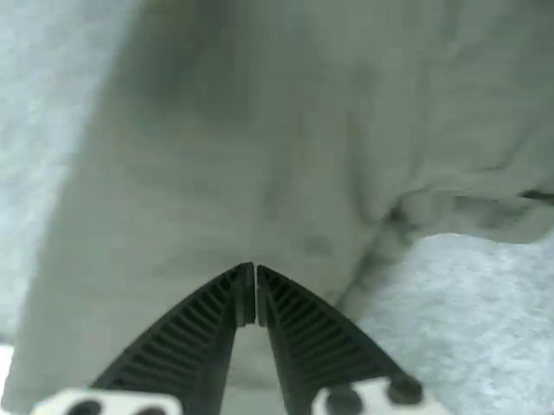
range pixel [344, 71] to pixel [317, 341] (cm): 12
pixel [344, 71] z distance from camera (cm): 17
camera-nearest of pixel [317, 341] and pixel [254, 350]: pixel [317, 341]
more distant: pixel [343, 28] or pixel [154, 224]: pixel [154, 224]
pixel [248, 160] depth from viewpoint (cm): 19
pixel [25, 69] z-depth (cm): 18
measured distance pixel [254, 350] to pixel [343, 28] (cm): 17
